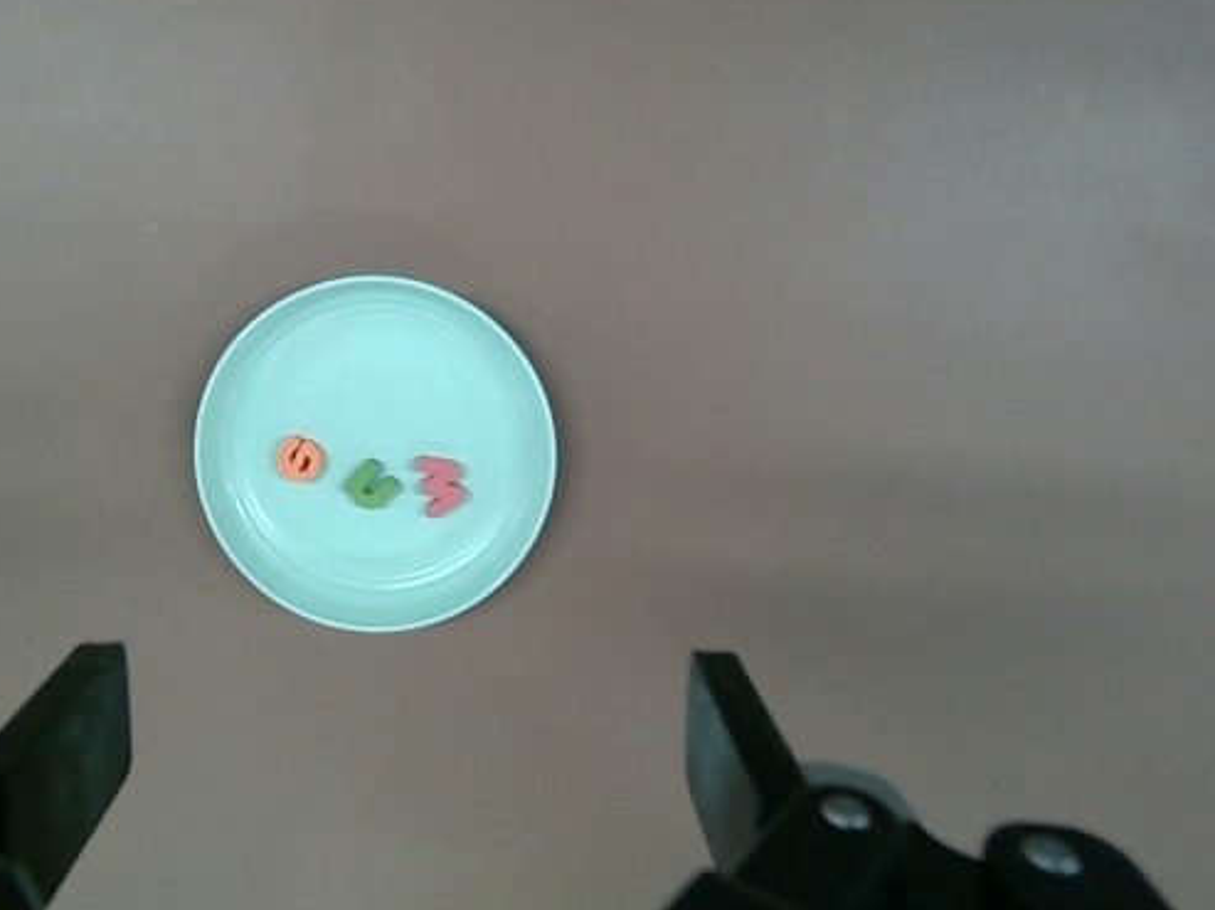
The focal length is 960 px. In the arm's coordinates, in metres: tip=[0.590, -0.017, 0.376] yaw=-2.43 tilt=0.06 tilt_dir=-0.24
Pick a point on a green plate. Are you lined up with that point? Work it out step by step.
Green plate: at (378, 358)
Where the gripper would land: (478, 389)
Gap right in the image ≈ -0.056 m
Gap up in the image ≈ 0.018 m
Image right, in the arm's axes = (cos(yaw), sin(yaw)) = (cos(-2.43), sin(-2.43)) = (-0.757, -0.653)
Image up, in the arm's axes = (-sin(yaw), cos(yaw)) = (0.653, -0.757)
Move = gap right · image right + gap up · image up = -0.056 · (-0.757, -0.653) + 0.018 · (0.653, -0.757) = (0.054, 0.023) m
Goal = tip + move = (0.590, -0.017) + (0.054, 0.023) = (0.644, 0.006) m
Distance to move = √(0.054² + 0.023²) = 0.059 m
Lined up (within 0.02 m)? 0.059 ≥ 0.02, so no
